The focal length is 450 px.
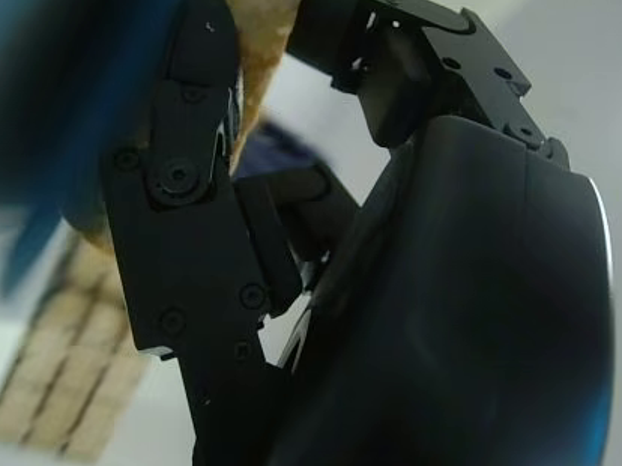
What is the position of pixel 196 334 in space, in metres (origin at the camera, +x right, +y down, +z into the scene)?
(-0.019, 0.017, 0.074)

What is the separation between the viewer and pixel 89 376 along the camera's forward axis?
296.1cm

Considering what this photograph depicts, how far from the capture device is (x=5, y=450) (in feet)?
10.28

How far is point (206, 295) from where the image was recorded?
0.248ft

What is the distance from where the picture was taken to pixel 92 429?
3109 millimetres

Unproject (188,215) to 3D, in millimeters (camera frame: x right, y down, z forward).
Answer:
(-21, -3, 78)

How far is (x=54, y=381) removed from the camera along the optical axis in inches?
114.28

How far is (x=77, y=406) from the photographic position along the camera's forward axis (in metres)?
3.01

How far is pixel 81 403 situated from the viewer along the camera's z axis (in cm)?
301.9

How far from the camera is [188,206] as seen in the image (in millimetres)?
78

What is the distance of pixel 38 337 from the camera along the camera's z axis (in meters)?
2.76

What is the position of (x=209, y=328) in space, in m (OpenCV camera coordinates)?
(-0.017, 0.016, 0.074)
